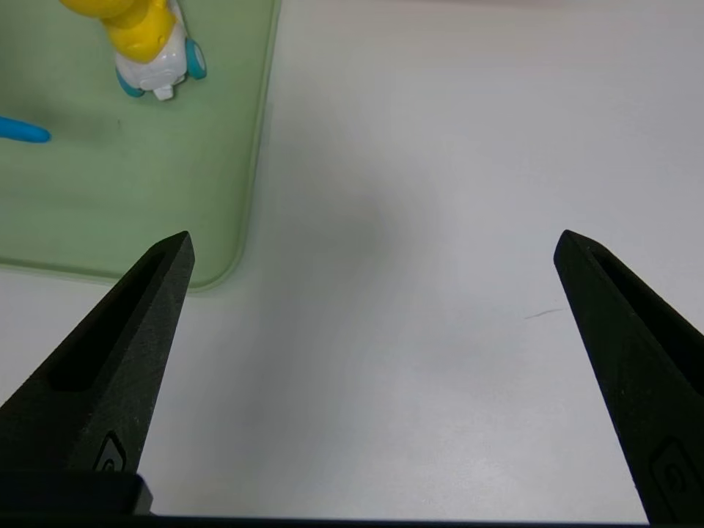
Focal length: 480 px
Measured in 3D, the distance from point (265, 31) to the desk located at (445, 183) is 16.8 centimeters.
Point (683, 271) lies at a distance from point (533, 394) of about 12.0 centimeters.
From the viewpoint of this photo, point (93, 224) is 33.0 centimeters away.
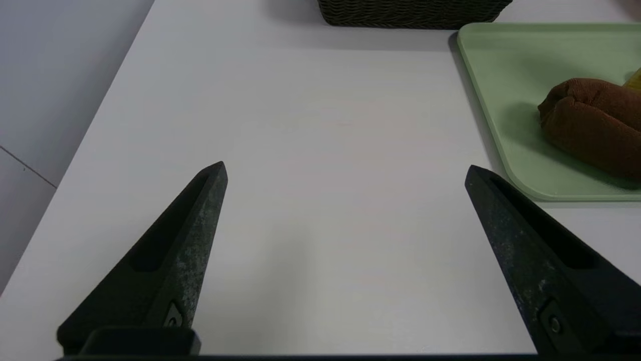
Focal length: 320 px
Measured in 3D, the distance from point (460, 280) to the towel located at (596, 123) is 17.7 centimeters.
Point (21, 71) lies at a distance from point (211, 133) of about 18.1 centimeters.
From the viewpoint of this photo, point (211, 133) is 33.8 centimeters away.
